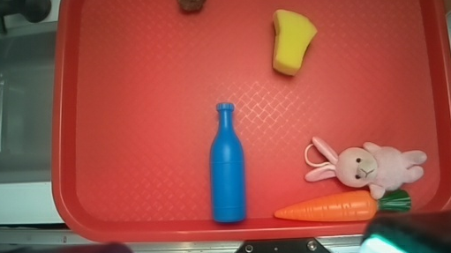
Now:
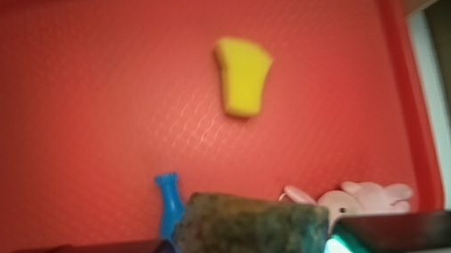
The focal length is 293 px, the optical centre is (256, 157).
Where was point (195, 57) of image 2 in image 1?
[257, 25]
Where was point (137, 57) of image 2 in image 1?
[213, 20]
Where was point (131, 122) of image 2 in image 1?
[199, 66]
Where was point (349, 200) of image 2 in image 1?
[367, 155]
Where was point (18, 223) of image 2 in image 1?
[100, 125]
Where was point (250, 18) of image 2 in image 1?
[306, 1]
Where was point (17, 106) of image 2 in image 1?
[120, 41]
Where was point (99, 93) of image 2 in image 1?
[180, 42]
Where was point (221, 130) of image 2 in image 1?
[267, 83]
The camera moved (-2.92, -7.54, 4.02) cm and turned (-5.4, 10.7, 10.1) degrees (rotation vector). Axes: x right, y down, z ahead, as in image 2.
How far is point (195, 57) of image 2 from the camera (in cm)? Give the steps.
Same point in image 1: (257, 25)
Lens distortion: small
With the camera's turn undone = (257, 25) rotated by (5.4, -10.7, -10.1) degrees = (173, -7)
Shift in y = -7 - 57 = -64 px
Pixels from centre = -7 - 157 = -164 px
Depth = (focal length * move down - pixels from centre * move ahead) / shift = (293 * (-7.54) - (-164) * 4.02) / (-64) = (-2209.22 - (-659.28)) / (-64) = -1549.94 / (-64) = 24.2 cm
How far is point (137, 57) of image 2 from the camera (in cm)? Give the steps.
Same point in image 1: (213, 20)
Lens distortion: small
With the camera's turn undone = (213, 20) rotated by (5.4, -10.7, -10.1) degrees = (122, -8)
Shift in y = -8 - 57 = -65 px
Pixels from centre = -8 - 157 = -165 px
Depth = (focal length * move down - pixels from centre * move ahead) / shift = (293 * (-7.54) - (-165) * 4.02) / (-65) = (-2209.22 - (-663.3)) / (-65) = -1545.92 / (-65) = 23.8 cm
